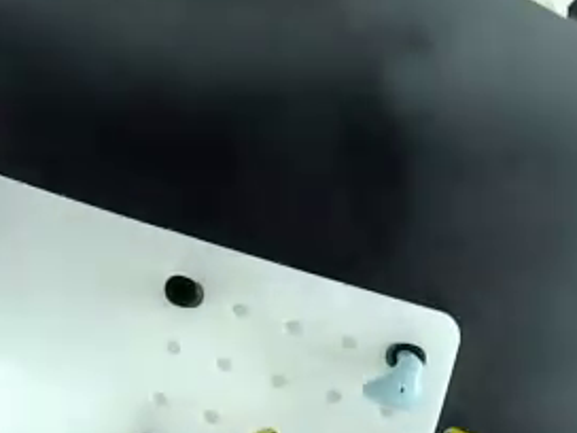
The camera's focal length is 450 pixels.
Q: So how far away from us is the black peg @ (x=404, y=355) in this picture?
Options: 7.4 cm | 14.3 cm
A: 14.3 cm
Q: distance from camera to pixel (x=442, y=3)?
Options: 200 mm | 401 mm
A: 200 mm
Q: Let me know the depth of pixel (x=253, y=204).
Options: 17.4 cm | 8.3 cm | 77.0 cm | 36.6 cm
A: 17.4 cm
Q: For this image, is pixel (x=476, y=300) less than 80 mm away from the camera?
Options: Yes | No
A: No
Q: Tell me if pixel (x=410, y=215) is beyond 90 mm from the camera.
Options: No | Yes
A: Yes
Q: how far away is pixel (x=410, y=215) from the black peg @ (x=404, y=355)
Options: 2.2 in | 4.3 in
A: 2.2 in
